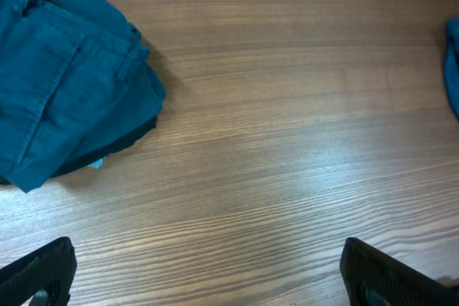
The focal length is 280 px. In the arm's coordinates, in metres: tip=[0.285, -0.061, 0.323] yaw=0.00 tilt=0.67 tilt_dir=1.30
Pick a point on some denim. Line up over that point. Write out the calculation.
Denim: pixel (50, 86)
Going straight down, the gripper lands at: (164, 215)
Offset right in the image ≈ -0.131 m
Offset up in the image ≈ 0.138 m
Image right, in the arm's axes = (cos(yaw), sin(yaw)) = (cos(0.00), sin(0.00)) = (1.000, 0.000)
Image up, in the arm's axes = (-sin(yaw), cos(yaw)) = (0.000, 1.000)
Move = offset right · image right + offset up · image up = -0.131 · (1.000, 0.000) + 0.138 · (0.000, 1.000) = (-0.131, 0.138) m
New position = tip + move = (0.285, -0.061) + (-0.131, 0.138) = (0.154, 0.077) m
Distance to move = √((-0.131)² + 0.138²) = 0.190 m
Lined up already (within 0.02 m)? 0.190 ≥ 0.02, so no
